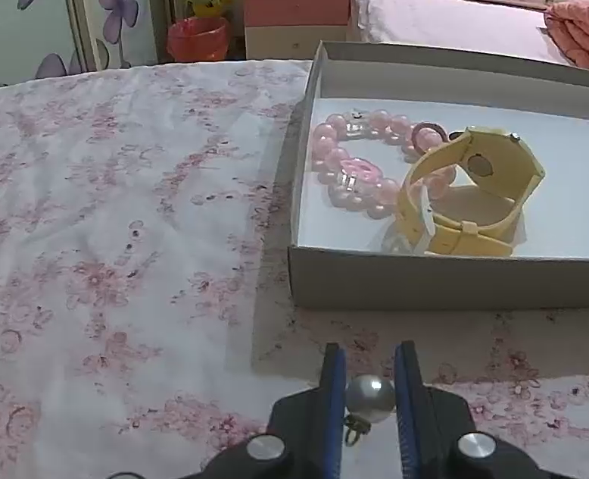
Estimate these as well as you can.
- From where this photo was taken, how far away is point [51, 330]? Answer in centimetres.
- Approximately 18.5 centimeters.
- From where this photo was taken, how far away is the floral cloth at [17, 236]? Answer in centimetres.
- Approximately 23.0 centimeters.
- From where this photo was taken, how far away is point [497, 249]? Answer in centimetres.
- Approximately 18.6 centimeters.
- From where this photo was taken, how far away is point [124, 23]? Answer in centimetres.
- Approximately 156.9 centimeters.
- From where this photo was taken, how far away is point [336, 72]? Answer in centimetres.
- Approximately 31.3 centimeters.
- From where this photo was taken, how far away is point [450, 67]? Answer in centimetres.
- Approximately 30.5 centimeters.
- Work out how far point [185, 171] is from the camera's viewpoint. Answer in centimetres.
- About 26.1 centimeters from the camera.
